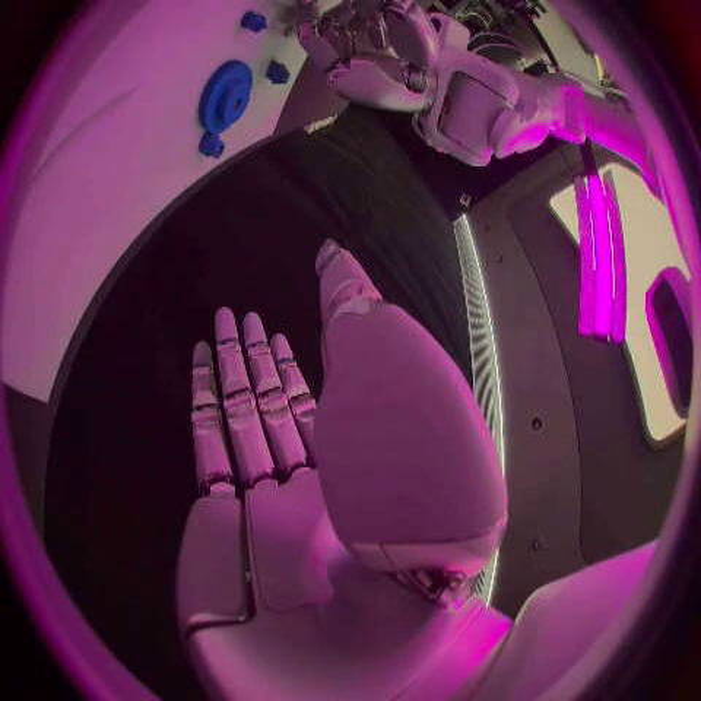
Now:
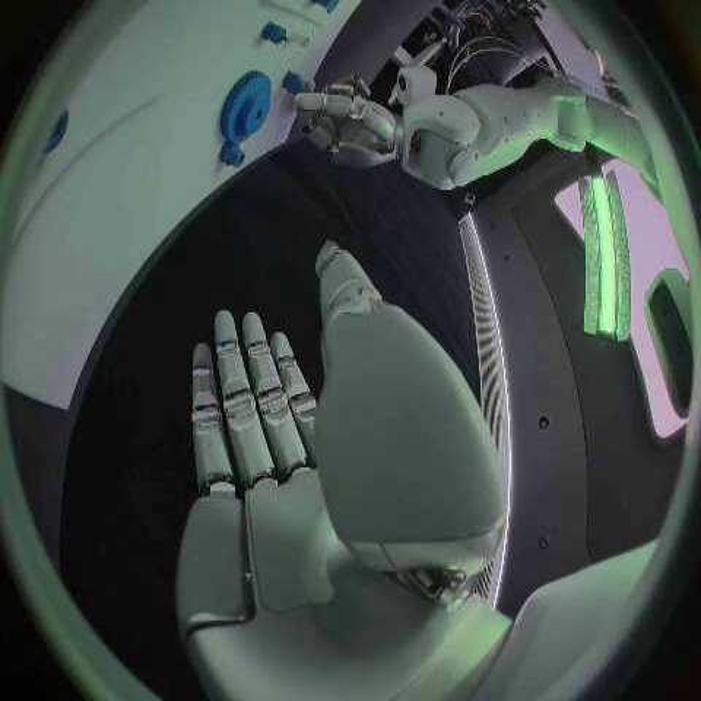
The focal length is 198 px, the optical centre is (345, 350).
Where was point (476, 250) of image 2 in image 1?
[470, 251]
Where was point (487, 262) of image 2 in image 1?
[481, 263]
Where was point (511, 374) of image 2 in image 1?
[504, 374]
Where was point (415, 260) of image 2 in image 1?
[408, 260]
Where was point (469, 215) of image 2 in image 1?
[463, 216]
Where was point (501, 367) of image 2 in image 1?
[494, 365]
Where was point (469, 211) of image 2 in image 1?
[463, 212]
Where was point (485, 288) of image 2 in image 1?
[479, 290]
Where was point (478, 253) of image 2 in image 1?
[472, 254]
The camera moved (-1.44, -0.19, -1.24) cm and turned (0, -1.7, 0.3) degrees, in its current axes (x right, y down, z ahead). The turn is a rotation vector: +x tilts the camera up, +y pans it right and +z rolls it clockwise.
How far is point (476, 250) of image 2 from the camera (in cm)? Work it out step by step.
In image 1: (470, 251)
Lens distortion: too large to triangulate
Estimated depth ≈ 191.4 cm
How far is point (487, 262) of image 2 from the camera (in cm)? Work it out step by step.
In image 1: (481, 263)
Lens distortion: too large to triangulate
Estimated depth ≈ 175.8 cm
